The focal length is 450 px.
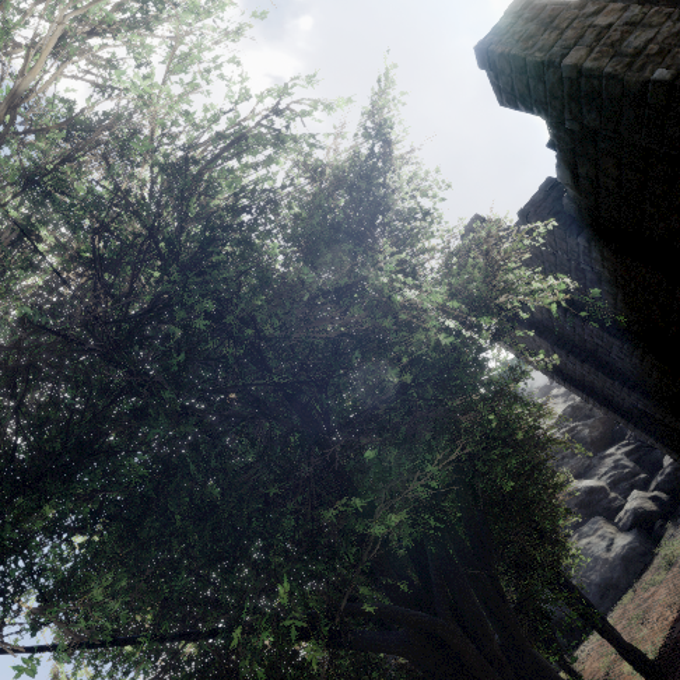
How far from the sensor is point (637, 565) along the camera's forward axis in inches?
962

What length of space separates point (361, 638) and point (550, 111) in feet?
28.3

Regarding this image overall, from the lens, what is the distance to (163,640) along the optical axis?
11.9 feet

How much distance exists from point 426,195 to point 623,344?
10.6 metres

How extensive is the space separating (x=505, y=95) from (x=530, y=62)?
3.65ft

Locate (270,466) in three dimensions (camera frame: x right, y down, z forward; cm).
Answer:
(-55, 101, 371)

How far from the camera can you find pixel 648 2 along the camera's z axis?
6634 millimetres

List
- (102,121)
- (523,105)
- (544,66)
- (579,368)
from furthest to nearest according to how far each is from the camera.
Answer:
(579,368)
(523,105)
(544,66)
(102,121)

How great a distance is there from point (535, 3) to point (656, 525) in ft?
92.5

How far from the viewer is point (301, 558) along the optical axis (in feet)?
12.0

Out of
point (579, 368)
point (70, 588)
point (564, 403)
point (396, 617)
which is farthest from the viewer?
point (564, 403)

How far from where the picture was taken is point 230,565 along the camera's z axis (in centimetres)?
363

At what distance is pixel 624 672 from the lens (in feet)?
51.0

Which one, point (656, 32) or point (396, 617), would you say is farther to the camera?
point (656, 32)

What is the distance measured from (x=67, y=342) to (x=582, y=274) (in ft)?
44.8

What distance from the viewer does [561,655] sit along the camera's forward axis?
2042 cm

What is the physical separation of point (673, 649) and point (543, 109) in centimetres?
1607

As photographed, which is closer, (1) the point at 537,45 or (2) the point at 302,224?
(2) the point at 302,224

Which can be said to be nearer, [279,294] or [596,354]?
[279,294]

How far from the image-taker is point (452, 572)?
559 cm

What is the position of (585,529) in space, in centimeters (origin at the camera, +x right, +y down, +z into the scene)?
(1546, 1179, 2833)

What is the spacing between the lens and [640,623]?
59.6 feet

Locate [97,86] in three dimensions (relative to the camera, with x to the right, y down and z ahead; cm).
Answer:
(-229, -242, 418)
